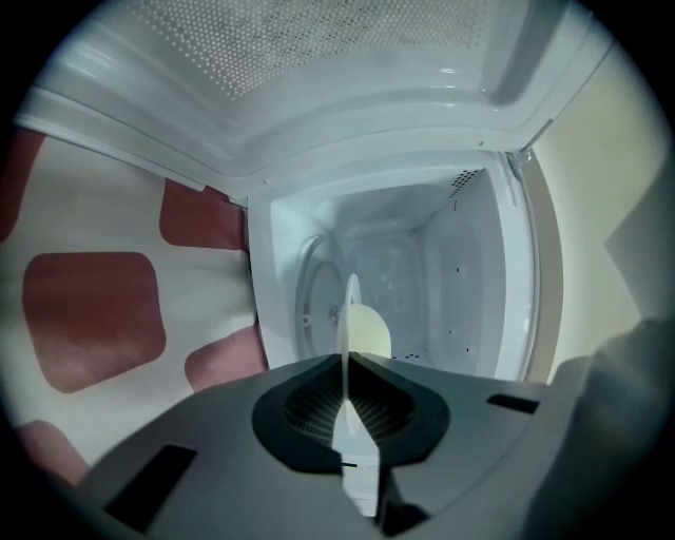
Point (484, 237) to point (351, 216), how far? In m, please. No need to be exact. Looks like 0.20 m.
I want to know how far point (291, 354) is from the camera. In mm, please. Its depth is about 130 mm.
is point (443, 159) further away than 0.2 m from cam No
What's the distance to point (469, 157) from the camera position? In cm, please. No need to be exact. It's roughly 8 cm from the lens.
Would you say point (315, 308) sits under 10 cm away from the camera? No
